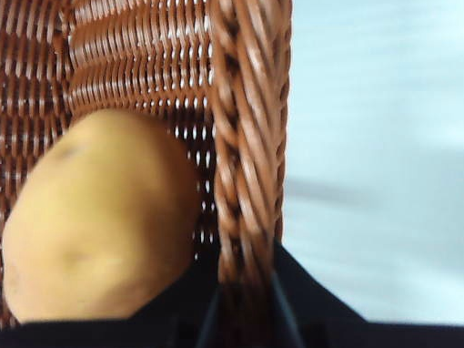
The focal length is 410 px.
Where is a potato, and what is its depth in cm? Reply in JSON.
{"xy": [97, 214], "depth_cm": 13.0}
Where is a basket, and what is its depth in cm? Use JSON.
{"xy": [246, 109], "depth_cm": 9.6}
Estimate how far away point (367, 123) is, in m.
0.271
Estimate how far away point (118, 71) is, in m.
0.197
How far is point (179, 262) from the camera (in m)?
0.142
